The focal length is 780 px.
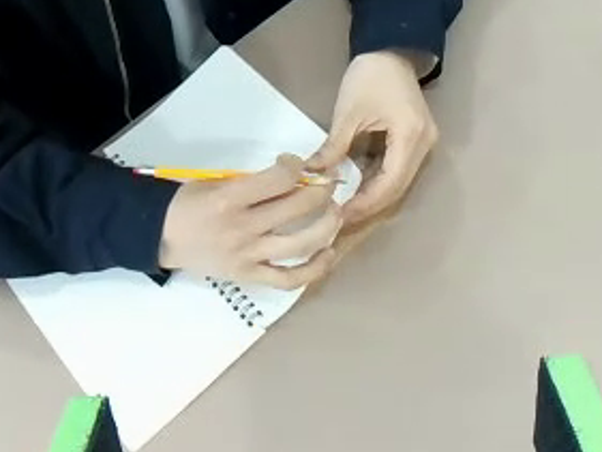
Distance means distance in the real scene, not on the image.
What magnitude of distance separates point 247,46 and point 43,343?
302 mm

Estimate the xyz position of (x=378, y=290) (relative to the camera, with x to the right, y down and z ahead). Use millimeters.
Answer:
(56, 47, 561)

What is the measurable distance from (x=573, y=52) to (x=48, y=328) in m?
0.478

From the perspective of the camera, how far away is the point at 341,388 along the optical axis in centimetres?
54.7

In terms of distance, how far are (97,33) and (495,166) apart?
13.63 inches

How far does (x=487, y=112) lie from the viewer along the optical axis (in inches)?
22.90

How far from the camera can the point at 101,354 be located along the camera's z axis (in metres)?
0.590

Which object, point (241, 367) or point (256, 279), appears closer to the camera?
point (256, 279)

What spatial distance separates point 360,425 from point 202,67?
0.322 meters

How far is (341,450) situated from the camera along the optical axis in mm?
534

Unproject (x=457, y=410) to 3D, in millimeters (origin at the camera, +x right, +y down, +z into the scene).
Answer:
(110, 129, 526)

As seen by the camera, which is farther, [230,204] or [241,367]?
[241,367]

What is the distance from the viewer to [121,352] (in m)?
0.588

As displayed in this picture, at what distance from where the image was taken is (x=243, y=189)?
0.505 meters

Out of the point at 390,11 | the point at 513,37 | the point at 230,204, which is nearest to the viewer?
the point at 230,204

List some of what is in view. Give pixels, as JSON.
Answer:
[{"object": "yellow pencil", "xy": [196, 174]}]

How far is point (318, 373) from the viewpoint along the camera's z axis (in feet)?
1.817

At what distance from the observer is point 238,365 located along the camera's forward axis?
56.7cm
